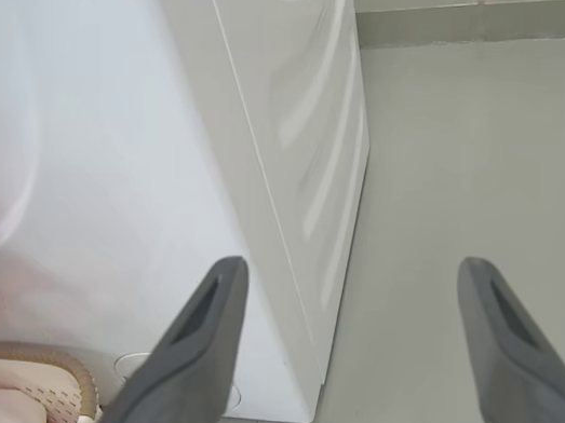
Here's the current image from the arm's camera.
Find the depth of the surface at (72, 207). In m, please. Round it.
0.30 m.
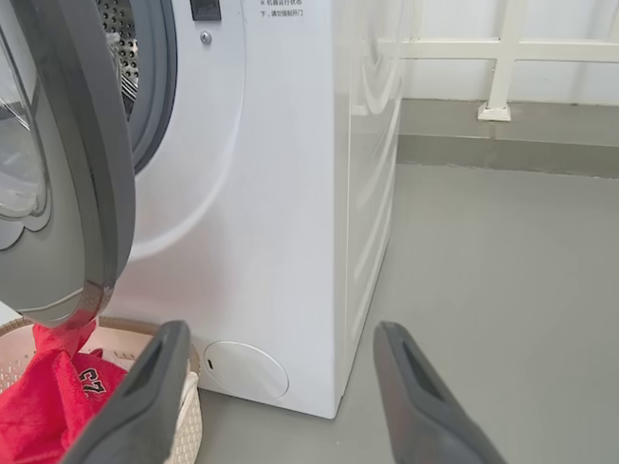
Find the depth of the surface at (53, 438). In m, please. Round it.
0.41 m.
